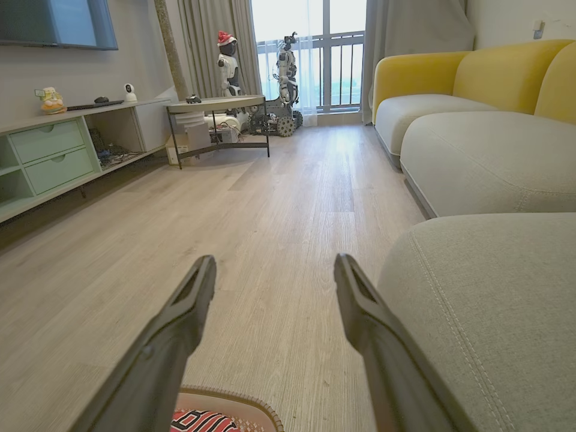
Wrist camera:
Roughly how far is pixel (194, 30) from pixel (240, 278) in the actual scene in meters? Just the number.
3.44
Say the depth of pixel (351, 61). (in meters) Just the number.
3.54
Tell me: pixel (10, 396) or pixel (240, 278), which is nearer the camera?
pixel (10, 396)
